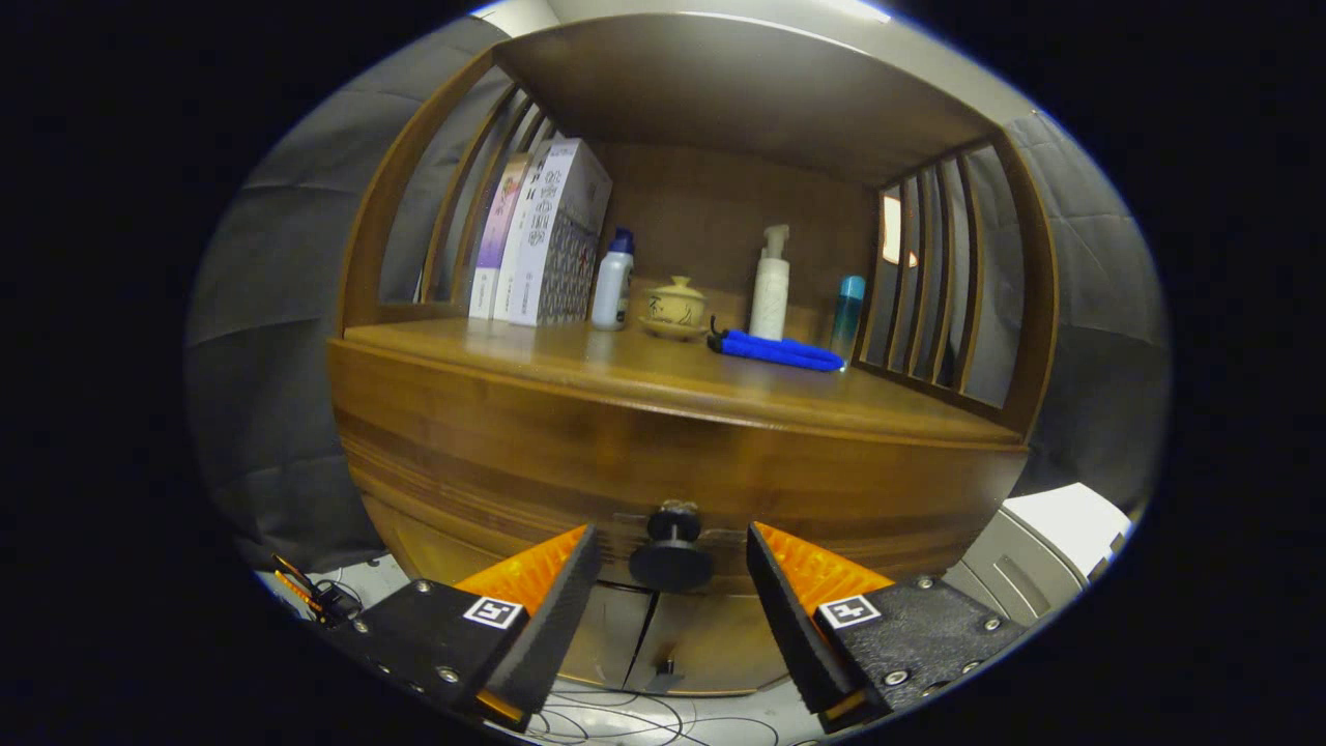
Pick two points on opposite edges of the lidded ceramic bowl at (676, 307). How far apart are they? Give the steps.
True size ~ 6.9 cm
Edge pixels: (646, 302), (705, 311)
Apparent size = sqrt((705 - 646)**2 + (311 - 302)**2) = 60 px
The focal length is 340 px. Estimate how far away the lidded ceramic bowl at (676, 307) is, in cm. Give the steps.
Distance from the camera = focal length * true size / apparent size = 340 * 6.9 / 60 = 39.1 cm
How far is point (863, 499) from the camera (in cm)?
16.1
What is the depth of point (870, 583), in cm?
7.6
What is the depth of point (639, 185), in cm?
44.4
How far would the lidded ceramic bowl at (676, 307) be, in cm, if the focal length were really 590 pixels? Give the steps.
Distance from the camera = focal length * true size / apparent size = 590 * 6.9 / 60 = 67.8 cm
